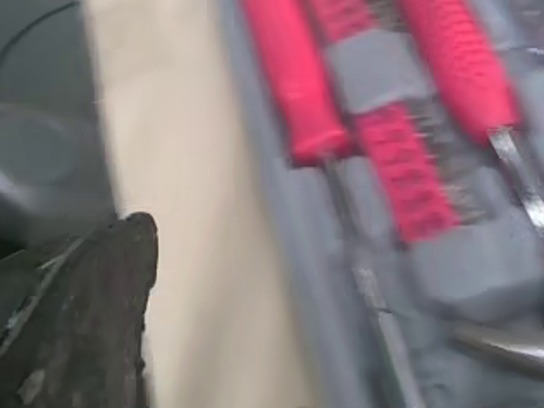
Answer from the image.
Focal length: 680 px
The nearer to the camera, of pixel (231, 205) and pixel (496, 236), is pixel (496, 236).
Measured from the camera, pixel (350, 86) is 8.5 inches away.
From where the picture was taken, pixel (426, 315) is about 7.3 inches away.
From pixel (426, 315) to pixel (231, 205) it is 3.1 inches.
